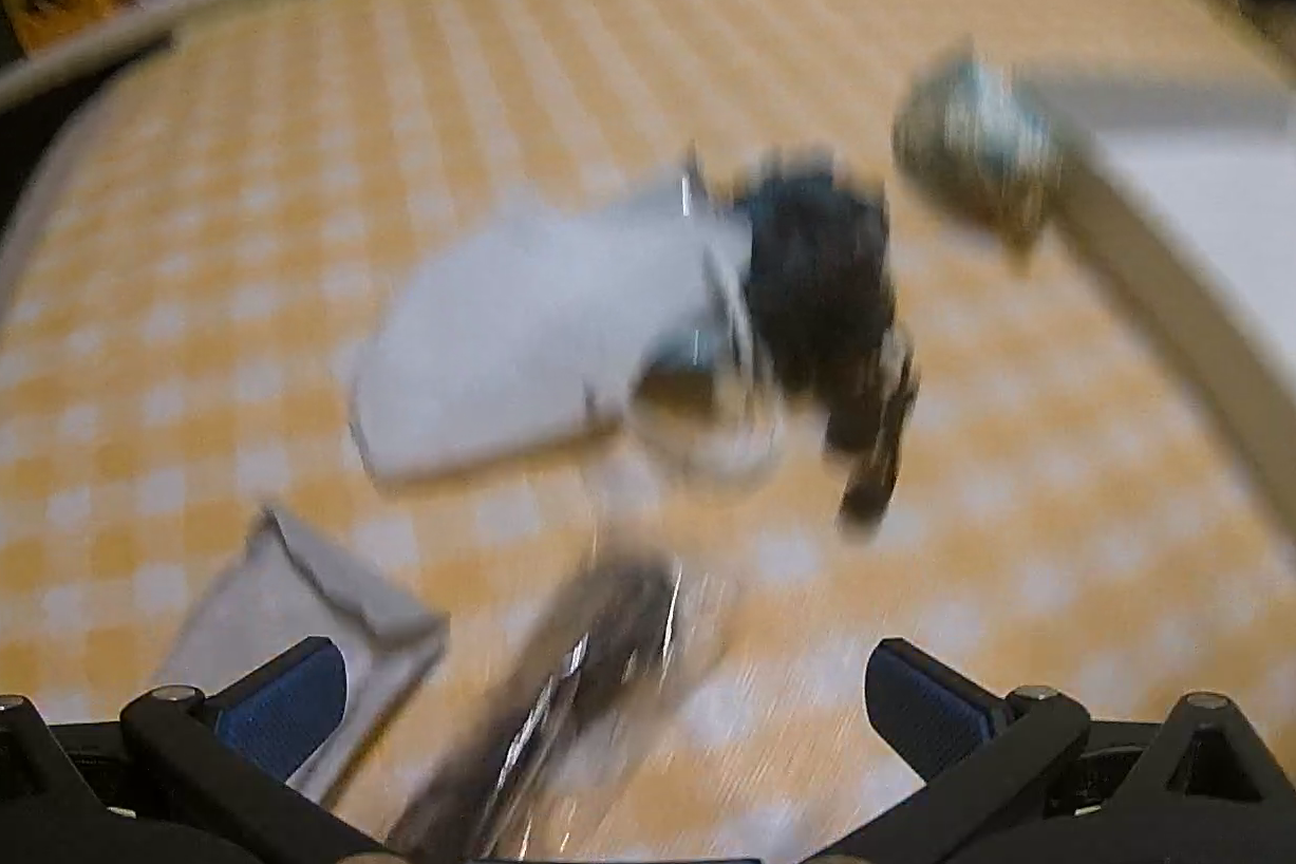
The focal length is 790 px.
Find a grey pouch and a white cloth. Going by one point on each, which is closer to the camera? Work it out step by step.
Grey pouch: at (293, 584), depth: about 23.1 cm
White cloth: at (522, 336), depth: about 29.2 cm
Depths: 23.1 < 29.2
Closer to the camera: grey pouch
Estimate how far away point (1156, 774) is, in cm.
6.6
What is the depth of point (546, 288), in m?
0.31
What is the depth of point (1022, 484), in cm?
26.2
